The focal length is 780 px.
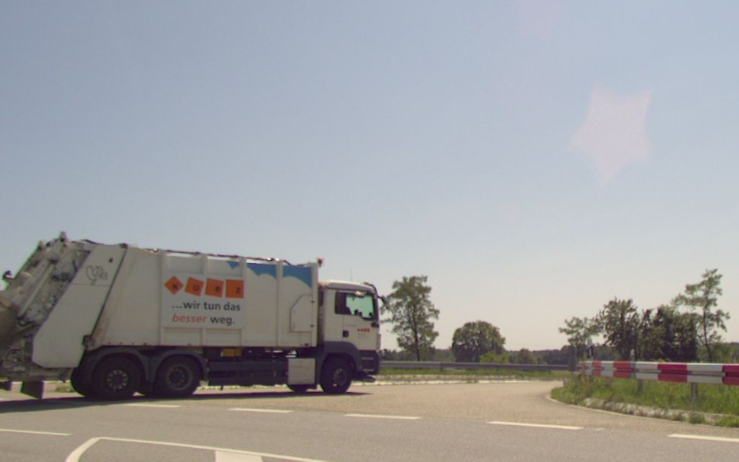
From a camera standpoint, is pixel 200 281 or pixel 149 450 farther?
pixel 200 281

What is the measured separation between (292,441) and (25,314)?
9.31m

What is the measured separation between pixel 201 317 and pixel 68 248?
3.15 metres

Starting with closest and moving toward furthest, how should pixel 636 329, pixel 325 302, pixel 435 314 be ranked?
pixel 325 302 → pixel 435 314 → pixel 636 329

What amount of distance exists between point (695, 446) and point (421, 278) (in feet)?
149

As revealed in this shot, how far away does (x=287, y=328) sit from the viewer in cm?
2030

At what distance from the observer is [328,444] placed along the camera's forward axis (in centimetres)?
967

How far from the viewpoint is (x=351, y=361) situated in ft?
69.7

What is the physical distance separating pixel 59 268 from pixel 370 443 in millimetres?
10464

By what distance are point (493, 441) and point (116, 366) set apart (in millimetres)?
11267

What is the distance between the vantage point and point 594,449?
8.34m

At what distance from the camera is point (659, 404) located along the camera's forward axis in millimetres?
12504

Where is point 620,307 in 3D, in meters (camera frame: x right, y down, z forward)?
(18.43, 5.37, 55.62)

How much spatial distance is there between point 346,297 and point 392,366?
21.3m

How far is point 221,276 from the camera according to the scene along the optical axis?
19.6 m

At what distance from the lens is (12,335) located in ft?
56.8

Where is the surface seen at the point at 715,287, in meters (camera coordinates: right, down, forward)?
(29.05, 4.40, 62.70)

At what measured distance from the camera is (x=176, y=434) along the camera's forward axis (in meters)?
11.7

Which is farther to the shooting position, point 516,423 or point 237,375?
point 237,375

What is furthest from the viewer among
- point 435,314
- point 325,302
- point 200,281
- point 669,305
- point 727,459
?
point 669,305

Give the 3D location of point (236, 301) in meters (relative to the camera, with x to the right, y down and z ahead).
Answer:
(-3.19, 1.71, 19.80)

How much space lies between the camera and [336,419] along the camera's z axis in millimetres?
13018
